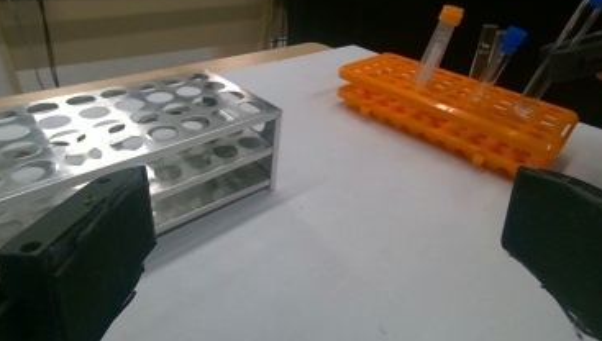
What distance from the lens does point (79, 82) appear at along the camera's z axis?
1435 millimetres

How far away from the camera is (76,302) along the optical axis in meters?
0.060

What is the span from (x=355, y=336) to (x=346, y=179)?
0.155 m

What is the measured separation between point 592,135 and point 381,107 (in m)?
0.280

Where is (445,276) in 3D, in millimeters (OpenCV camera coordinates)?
(99, 73, 247)

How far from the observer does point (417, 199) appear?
1.039 ft

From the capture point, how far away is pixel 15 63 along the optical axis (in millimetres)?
1268

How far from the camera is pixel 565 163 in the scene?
0.398m

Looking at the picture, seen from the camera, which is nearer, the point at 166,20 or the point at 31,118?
the point at 31,118

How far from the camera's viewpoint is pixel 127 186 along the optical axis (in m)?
0.077

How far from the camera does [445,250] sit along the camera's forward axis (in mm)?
268

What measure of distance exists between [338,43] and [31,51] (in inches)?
46.85

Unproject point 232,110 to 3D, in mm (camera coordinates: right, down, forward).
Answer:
(-49, -43, 254)

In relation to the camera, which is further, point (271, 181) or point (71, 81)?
point (71, 81)

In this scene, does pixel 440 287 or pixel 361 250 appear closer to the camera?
pixel 440 287

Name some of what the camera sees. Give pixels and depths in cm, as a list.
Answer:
- held tube (565,45): 28.5 cm
- orange rack (451,105): 37.4 cm
- metal rack (105,148): 19.9 cm

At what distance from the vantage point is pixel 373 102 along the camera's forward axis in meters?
0.429

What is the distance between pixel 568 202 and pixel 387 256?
0.611 feet
